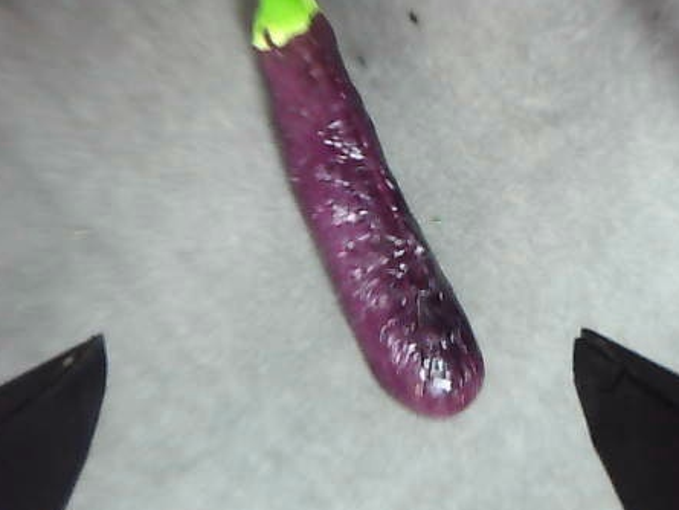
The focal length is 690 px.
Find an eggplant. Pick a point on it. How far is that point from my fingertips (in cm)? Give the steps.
Where the fingertips would meet: at (342, 356), depth ≈ 13.3 cm
Eggplant: at (397, 300), depth ≈ 23.6 cm
Ahead = object depth − fingertip depth = 23.6 − 13.3 = 10.3 cm
Right of the fingertips ≈ 1.9 cm
Down from the fingertips ≈ 0.2 cm
Distance = √(ahead² + right² + down²) = √(10.3² + 1.9² + 0.2²) = 10.5 cm
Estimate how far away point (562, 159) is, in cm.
27.4
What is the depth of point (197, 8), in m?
0.244
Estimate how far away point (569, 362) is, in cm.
28.7
